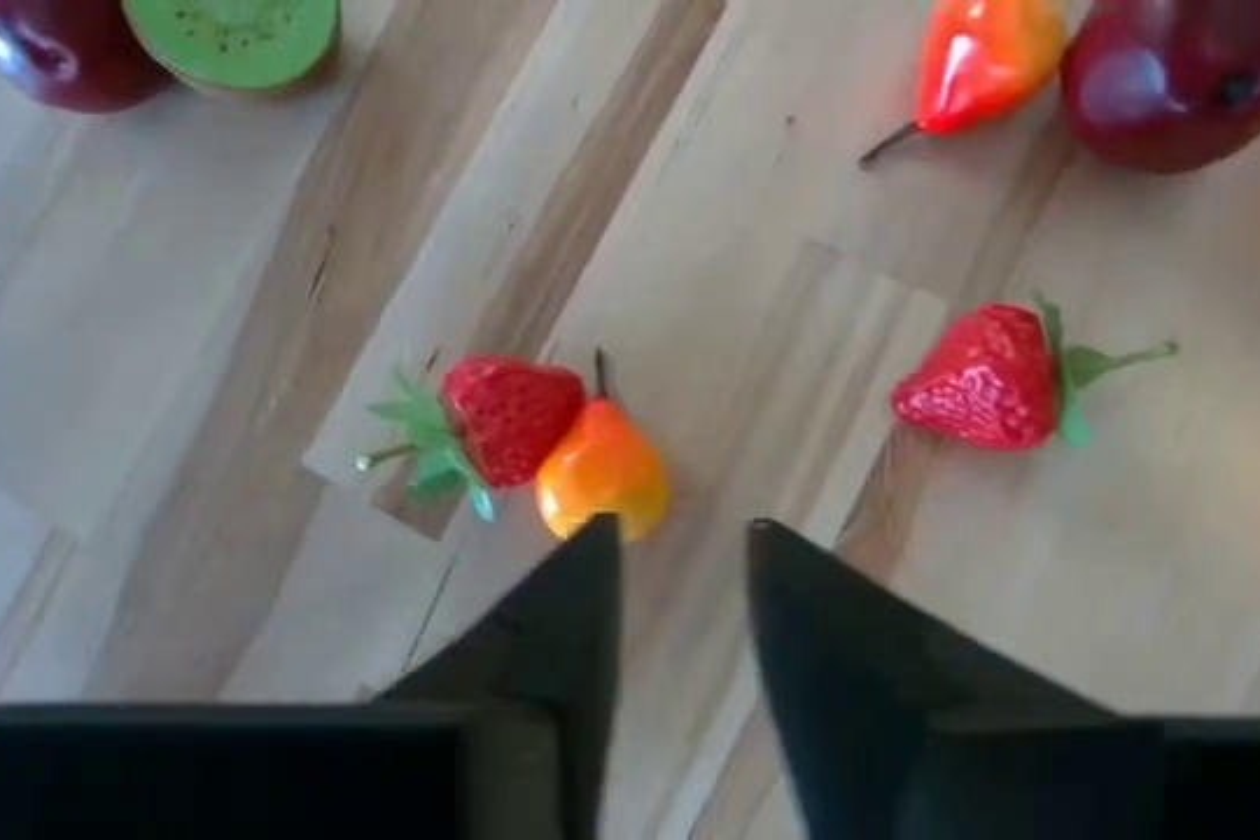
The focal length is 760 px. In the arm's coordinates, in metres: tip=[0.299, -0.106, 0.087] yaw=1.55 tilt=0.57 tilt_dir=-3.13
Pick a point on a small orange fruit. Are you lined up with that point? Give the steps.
Small orange fruit: pixel (603, 477)
Going straight down, the gripper lands at: (658, 574)
Error right in the image: about -0.012 m
Error up in the image: about 0.021 m
Image right, in the arm's axes = (cos(yaw), sin(yaw)) = (cos(1.55), sin(1.55)) = (0.021, 1.000)
Image up, in the arm's axes = (-sin(yaw), cos(yaw)) = (-1.000, 0.021)
Move = error right * image right + error up * image up = -0.012 * (0.021, 1.000) + 0.021 * (-1.000, 0.021) = (-0.021, -0.012) m
Target = tip + move = (0.299, -0.106) + (-0.021, -0.012) = (0.278, -0.118) m
Distance to move = sqrt((-0.021)^2 + (-0.012)^2) = 0.024 m
Lined up (within 0.02 m)? 0.024 >= 0.02, so no
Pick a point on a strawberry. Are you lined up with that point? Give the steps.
Strawberry: pixel (500, 418)
Going straight down, the gripper lands at: (658, 574)
Error right in the image: about -0.036 m
Error up in the image: about 0.034 m
Image right, in the arm's axes = (cos(yaw), sin(yaw)) = (cos(1.55), sin(1.55)) = (0.021, 1.000)
Image up, in the arm's axes = (-sin(yaw), cos(yaw)) = (-1.000, 0.021)
Move = error right * image right + error up * image up = -0.036 * (0.021, 1.000) + 0.034 * (-1.000, 0.021) = (-0.035, -0.035) m
Target = tip + move = (0.299, -0.106) + (-0.035, -0.035) = (0.264, -0.141) m
Distance to move = sqrt((-0.035)^2 + (-0.035)^2) = 0.049 m
Lined up (within 0.02 m)? 0.049 >= 0.02, so no
